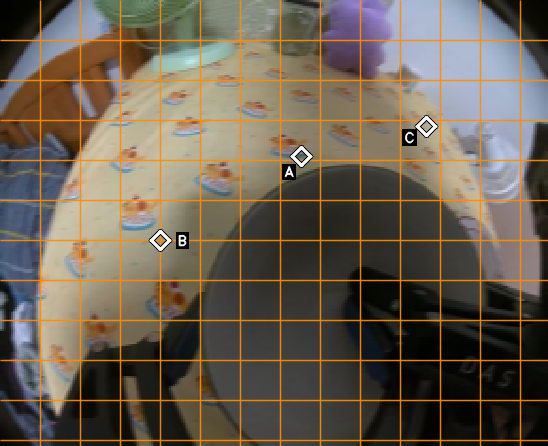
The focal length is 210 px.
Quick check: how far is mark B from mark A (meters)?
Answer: Around 0.159 meters.
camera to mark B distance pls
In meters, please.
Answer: That's 0.157 meters.
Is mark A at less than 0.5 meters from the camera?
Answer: yes
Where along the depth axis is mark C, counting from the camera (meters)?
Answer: It's 0.300 meters away.
